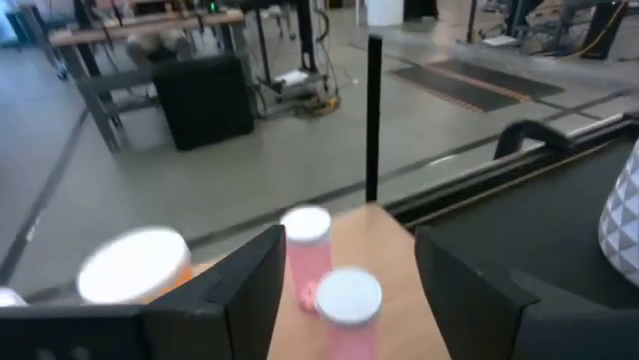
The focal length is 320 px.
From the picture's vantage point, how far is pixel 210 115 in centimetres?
233.0

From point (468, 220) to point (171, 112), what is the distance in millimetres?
2292

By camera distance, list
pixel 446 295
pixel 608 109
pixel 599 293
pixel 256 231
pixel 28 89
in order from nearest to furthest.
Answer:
1. pixel 446 295
2. pixel 599 293
3. pixel 256 231
4. pixel 608 109
5. pixel 28 89

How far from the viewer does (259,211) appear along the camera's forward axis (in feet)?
5.665

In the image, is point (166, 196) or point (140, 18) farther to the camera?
point (140, 18)

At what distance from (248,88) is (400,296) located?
2.426m

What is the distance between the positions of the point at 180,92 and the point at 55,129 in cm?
168.5

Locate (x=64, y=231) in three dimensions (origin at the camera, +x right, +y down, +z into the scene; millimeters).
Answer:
(-1380, 260, 1711)

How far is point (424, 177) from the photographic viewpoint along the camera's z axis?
6.072 ft

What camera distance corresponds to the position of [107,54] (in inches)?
105.49

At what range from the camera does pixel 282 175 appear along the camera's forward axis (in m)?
2.005

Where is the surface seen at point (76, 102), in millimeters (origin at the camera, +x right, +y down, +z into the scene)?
(-2709, -884, 3522)

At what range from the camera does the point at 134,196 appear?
1.938 metres

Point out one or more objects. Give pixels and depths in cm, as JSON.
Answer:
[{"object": "orange bottle", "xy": [135, 264], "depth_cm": 14.4}]

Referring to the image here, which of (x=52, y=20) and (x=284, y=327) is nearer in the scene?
(x=284, y=327)

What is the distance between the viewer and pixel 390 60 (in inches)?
151.44

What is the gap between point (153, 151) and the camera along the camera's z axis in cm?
241.4

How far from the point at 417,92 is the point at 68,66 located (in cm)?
274.1
